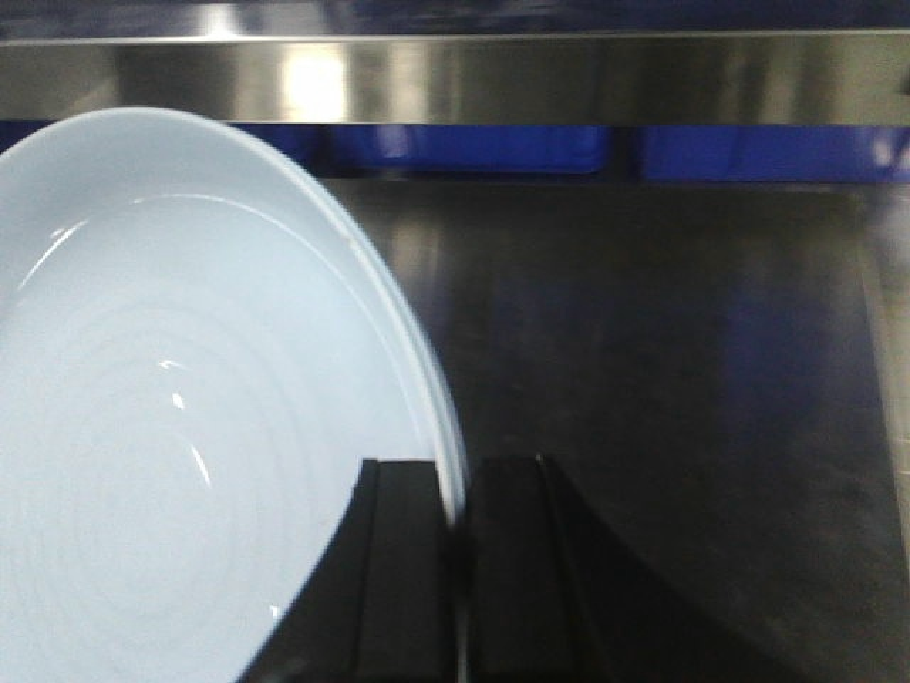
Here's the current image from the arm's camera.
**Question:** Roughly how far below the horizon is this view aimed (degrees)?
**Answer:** 53

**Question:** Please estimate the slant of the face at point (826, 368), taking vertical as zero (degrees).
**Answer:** 90

